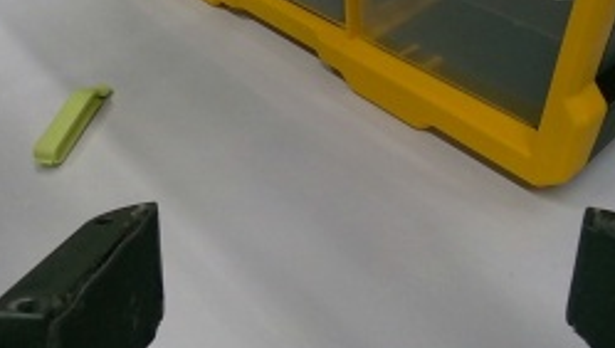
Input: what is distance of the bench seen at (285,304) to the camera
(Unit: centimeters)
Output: Close to 21.1 centimeters.
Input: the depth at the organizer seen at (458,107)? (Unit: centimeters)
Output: It's 24.9 centimeters away.
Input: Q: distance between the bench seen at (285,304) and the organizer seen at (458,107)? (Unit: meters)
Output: Estimated: 0.120 meters.
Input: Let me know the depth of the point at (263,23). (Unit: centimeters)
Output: 36.4 centimeters from the camera.
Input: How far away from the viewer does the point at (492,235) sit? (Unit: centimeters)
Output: The point at (492,235) sits about 22.3 centimeters away.
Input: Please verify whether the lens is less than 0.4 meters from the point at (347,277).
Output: Yes
